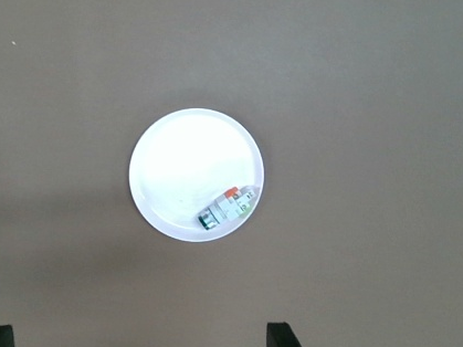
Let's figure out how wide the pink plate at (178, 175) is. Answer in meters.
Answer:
It's about 0.19 m across.
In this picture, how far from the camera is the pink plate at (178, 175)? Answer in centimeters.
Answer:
60 cm.
